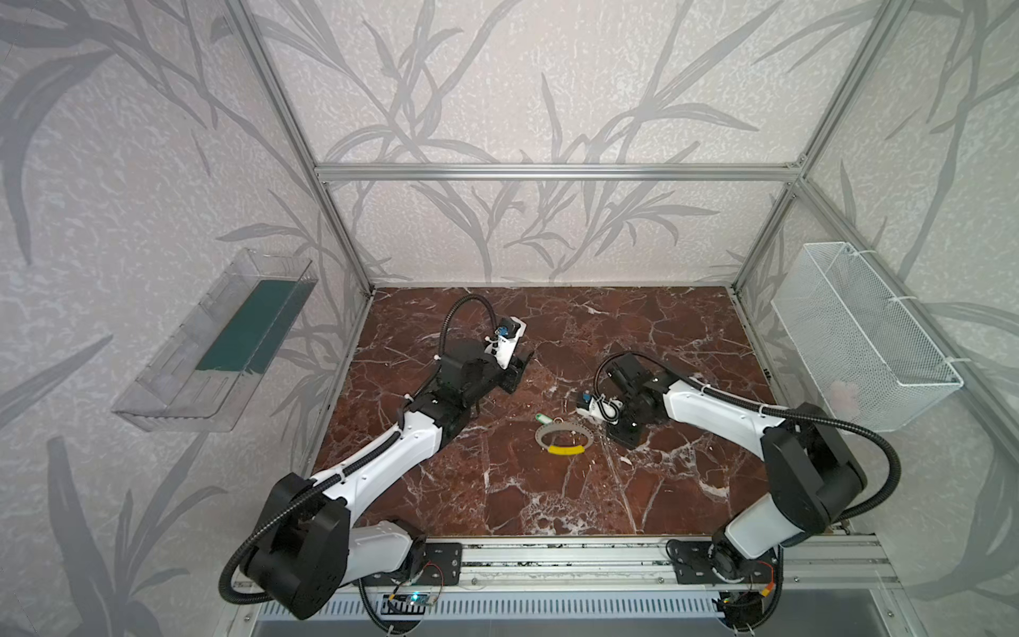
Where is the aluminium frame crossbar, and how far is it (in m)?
(326, 172), 0.951 m
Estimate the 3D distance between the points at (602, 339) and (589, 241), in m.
0.29
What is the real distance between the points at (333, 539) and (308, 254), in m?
0.78
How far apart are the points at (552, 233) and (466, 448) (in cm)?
63.1
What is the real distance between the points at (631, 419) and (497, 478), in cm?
32.8
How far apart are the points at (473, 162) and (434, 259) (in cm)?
35.1
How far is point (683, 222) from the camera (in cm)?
111.3
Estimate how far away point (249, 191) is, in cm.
77.9
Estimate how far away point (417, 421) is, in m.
0.58
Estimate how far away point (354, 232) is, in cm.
111.5
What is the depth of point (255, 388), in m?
0.63
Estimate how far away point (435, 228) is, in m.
1.12
